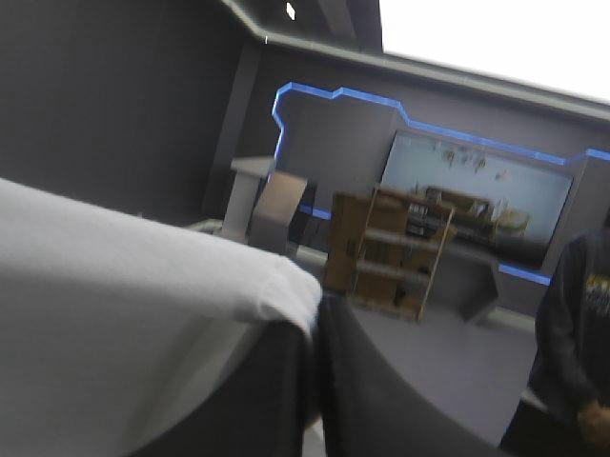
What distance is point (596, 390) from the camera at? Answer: roughly 1.312 m
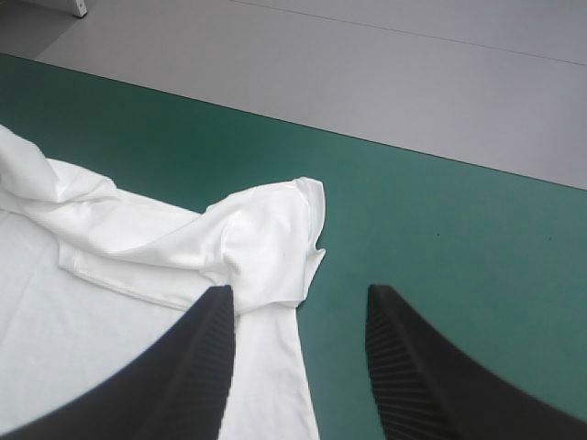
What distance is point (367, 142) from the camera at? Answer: roughly 0.699 m
